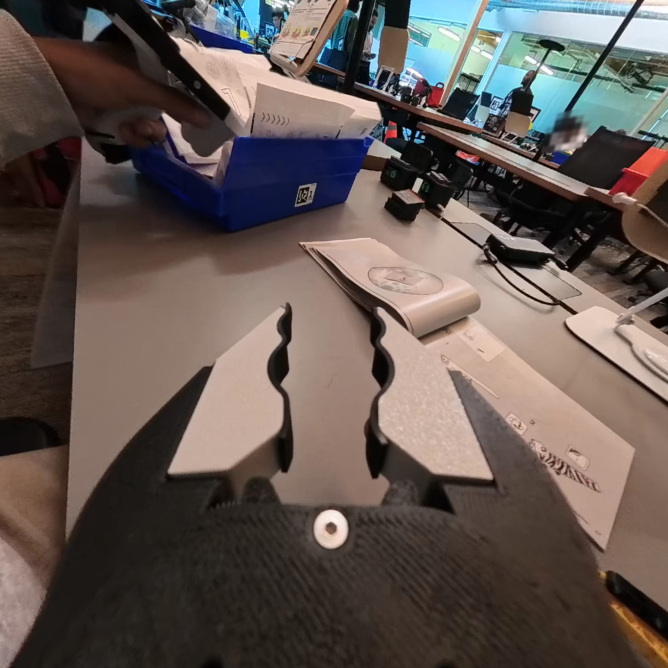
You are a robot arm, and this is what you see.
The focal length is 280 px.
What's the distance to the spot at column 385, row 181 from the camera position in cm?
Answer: 66.6
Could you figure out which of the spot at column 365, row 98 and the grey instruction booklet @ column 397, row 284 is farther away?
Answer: spot at column 365, row 98
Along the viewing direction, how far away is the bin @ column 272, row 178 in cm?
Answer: 32.9
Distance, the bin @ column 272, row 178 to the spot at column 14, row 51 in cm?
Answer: 20.8
